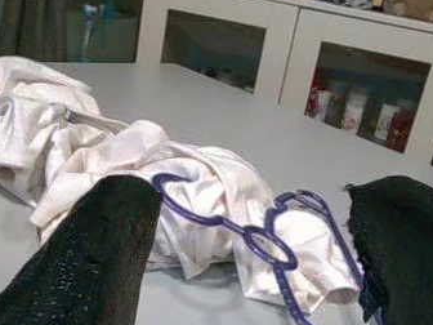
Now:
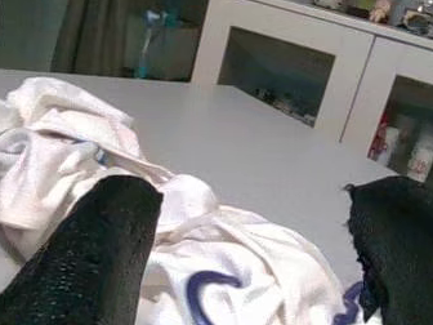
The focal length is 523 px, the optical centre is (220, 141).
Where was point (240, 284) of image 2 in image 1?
[191, 180]
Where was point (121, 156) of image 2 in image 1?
[85, 115]
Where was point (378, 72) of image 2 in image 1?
[305, 41]
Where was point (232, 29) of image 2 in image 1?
[169, 12]
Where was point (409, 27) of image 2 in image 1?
out of view
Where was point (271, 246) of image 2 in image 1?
[213, 158]
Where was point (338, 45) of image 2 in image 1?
[268, 19]
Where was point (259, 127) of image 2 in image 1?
[202, 95]
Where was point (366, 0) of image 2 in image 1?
out of view
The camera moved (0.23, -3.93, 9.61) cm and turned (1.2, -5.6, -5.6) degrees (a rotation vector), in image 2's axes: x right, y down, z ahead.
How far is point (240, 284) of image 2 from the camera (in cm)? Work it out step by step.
Match in image 1: (191, 180)
Lens distortion: small
Without the rotation = (191, 180) rotated by (-1.2, 5.6, 5.6) degrees = (238, 190)
Shift in y = 190 - 284 = -94 px
Pixels from centre = 190 - 141 = 49 px
Depth = (focal length * move down - pixels from centre * move ahead) / shift = (523 * (-3.93) - 49 * 9.61) / (-94) = (-2055.39 - 470.89) / (-94) = -2526.28 / (-94) = 26.9 cm
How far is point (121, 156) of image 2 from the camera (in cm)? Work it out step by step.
Match in image 1: (85, 115)
Lens distortion: small
Without the rotation = (85, 115) rotated by (-1.2, 5.6, 5.6) degrees = (141, 116)
Shift in y = 116 - 156 = -40 px
Pixels from centre = 116 - 141 = -25 px
Depth = (focal length * move down - pixels from centre * move ahead) / shift = (523 * (-3.93) - (-25) * 9.61) / (-40) = (-2055.39 - (-240.25)) / (-40) = -1815.14 / (-40) = 45.4 cm
